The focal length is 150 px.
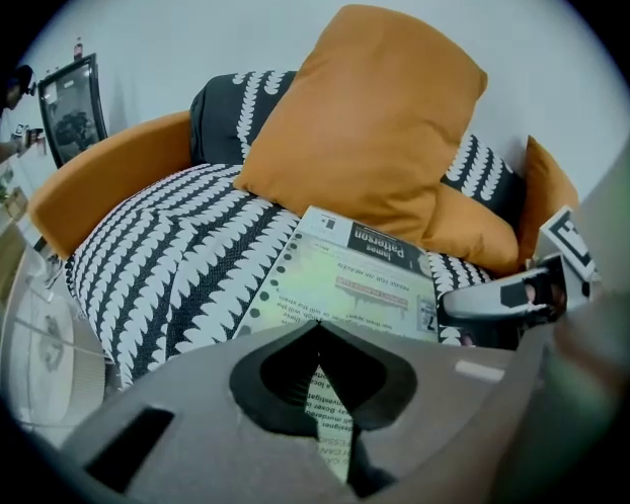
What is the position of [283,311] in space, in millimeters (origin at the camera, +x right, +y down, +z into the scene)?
(-23, 44, 108)

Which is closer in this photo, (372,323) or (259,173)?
(372,323)

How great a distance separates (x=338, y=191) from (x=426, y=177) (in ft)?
0.429

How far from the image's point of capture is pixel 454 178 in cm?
28.7

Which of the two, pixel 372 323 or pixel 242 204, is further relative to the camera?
pixel 242 204

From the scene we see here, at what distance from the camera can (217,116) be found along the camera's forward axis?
33.1cm

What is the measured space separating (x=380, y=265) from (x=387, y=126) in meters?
0.176

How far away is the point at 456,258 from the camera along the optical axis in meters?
0.289

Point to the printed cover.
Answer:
(347, 279)

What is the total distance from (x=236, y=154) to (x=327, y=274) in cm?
49.8

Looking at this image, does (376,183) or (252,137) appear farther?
(252,137)

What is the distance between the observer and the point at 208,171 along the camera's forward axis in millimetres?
365

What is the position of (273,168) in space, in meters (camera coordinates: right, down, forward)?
(-0.068, -0.136, 0.226)

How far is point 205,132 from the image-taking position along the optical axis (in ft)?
1.178

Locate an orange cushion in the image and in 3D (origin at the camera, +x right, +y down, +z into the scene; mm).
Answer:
(370, 122), at (70, -164, 152)

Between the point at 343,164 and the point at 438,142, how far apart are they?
0.146 m

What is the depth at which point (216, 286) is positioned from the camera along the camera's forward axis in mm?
165

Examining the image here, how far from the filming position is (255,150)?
0.789ft

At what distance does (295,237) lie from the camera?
151 mm

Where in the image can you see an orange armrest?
[104,178]
